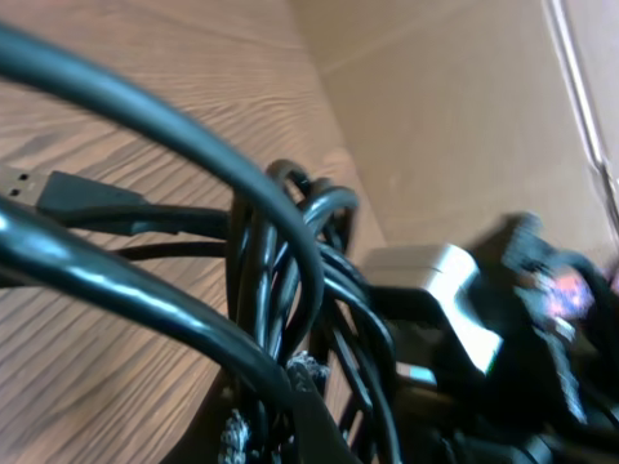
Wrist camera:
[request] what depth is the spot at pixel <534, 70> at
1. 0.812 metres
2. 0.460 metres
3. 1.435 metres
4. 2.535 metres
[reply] 1. 0.812 metres
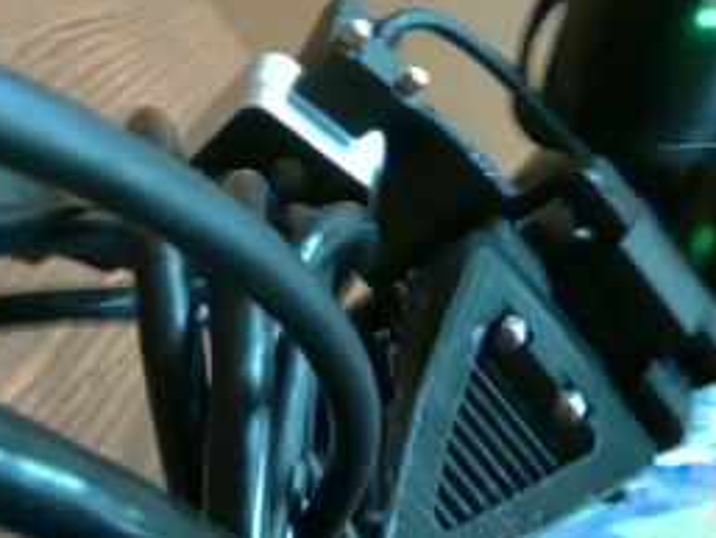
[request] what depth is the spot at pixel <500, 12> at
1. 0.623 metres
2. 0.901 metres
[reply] 2. 0.901 metres
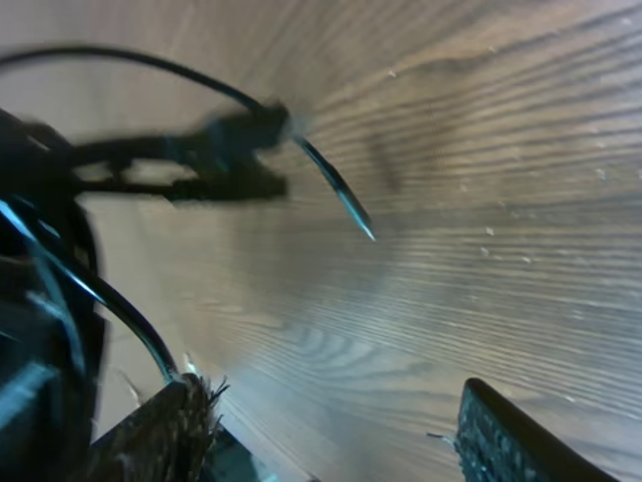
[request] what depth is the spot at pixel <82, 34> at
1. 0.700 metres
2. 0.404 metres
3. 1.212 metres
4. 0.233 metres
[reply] 1. 0.700 metres
